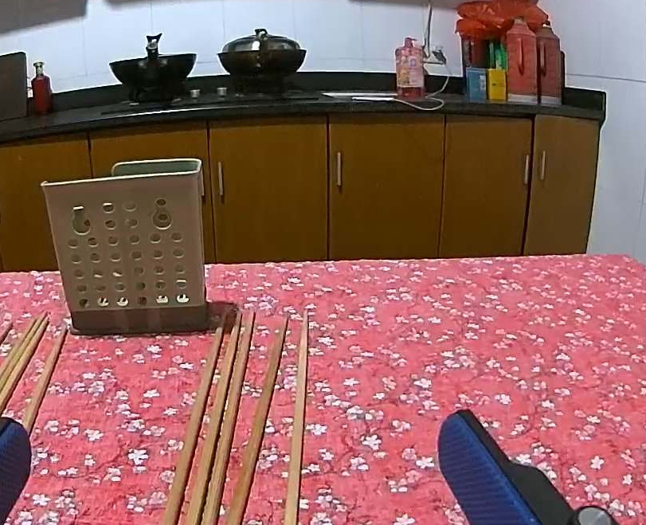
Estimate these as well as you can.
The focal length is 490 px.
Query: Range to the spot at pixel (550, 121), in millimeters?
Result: It's 1685 mm away.
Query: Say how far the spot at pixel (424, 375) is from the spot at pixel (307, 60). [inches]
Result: Close to 73.1 in.
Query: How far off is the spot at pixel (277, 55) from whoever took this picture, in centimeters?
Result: About 158.9 cm.
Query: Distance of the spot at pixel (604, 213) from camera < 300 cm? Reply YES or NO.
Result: YES.
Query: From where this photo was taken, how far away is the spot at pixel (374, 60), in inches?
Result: The camera is 79.7 in from the spot at pixel (374, 60).
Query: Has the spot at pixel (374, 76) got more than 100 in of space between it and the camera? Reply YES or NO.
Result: NO.
